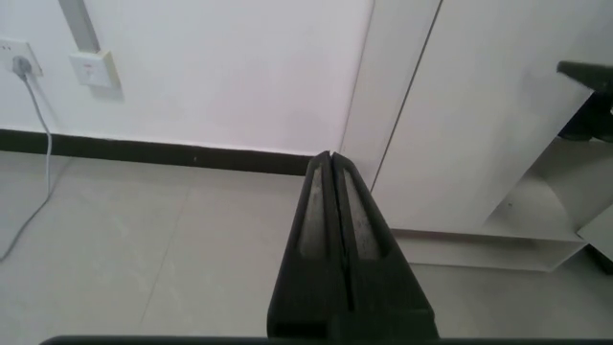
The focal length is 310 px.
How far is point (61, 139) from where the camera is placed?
668 millimetres

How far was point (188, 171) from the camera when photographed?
28.28 inches

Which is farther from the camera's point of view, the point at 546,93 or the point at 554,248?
the point at 554,248

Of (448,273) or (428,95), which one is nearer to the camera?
(428,95)

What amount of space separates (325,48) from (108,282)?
0.557 metres

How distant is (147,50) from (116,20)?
0.062 m

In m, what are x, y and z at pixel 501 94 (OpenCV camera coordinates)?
(0.233, -0.097, 0.370)

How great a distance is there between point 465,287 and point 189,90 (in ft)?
2.200

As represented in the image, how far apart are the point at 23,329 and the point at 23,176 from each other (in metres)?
0.341

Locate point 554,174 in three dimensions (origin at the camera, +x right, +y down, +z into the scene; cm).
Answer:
(50.7, -0.1, 63.1)

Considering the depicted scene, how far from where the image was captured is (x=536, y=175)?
26.08 inches

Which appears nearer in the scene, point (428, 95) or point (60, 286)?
point (428, 95)

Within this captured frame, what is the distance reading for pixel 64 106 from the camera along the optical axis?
2.052 feet

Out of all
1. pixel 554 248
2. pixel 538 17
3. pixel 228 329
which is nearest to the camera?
pixel 538 17

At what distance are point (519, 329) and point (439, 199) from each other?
1.046ft

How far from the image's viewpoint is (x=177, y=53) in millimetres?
563

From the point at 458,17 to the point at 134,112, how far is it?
0.598m

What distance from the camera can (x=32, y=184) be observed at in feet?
2.128

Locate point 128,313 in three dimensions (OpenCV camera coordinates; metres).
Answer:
(-0.288, 0.225, 0.504)

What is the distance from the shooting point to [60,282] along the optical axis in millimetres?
527

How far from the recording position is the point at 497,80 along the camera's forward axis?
35.8 cm

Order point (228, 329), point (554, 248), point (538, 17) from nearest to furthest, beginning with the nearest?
point (538, 17) < point (228, 329) < point (554, 248)

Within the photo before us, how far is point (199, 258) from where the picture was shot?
58.2 cm
